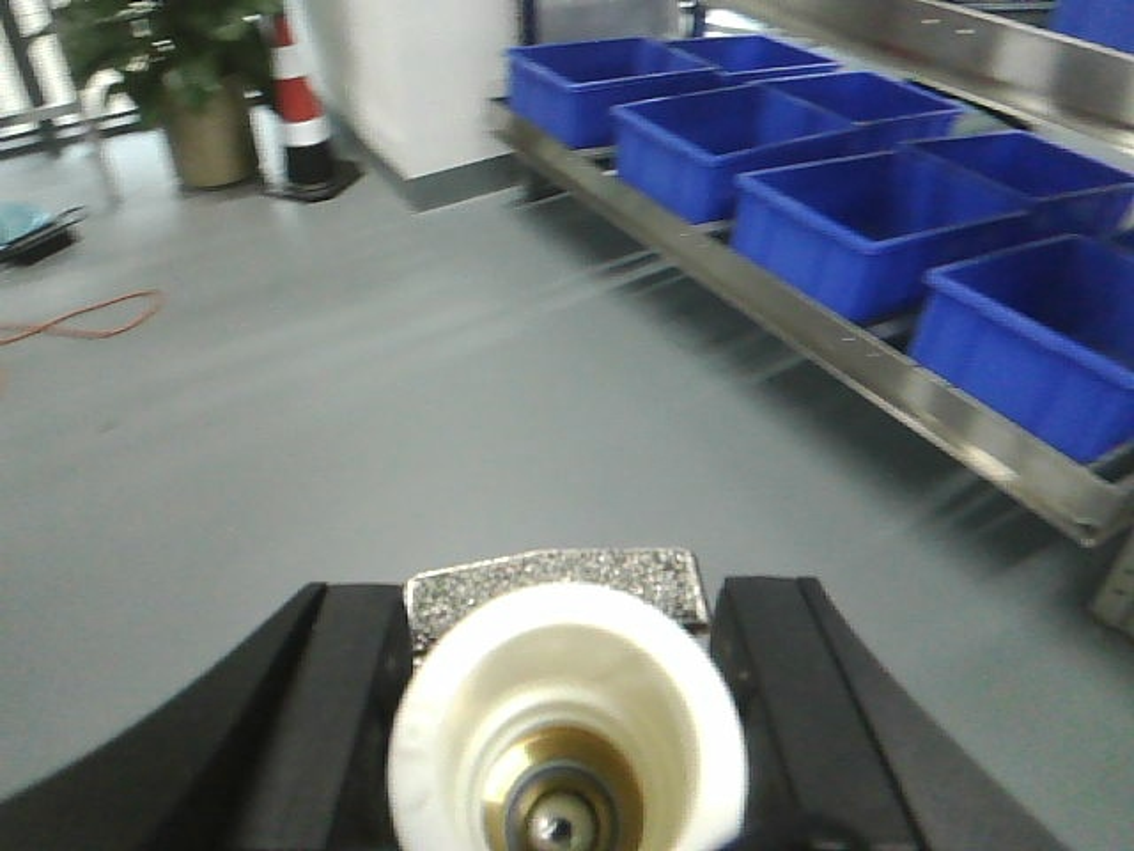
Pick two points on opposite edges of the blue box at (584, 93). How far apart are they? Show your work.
True size ≈ 54.9 cm
Edges: (510, 100), (719, 83)
Size in the image = √((719 − 510)² + (100 − 83)²) = 210 px
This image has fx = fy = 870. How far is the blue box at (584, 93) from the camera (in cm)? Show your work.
Distance = focal length × true size ÷ size in the image = 870 × 54.9 ÷ 210 = 227.4 cm
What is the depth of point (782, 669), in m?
0.114
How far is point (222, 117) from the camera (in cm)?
273.8
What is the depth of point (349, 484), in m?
1.767
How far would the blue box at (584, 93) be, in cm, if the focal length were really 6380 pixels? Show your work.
Distance = focal length × true size ÷ size in the image = 6380 × 54.9 ÷ 210 = 1667.9 cm
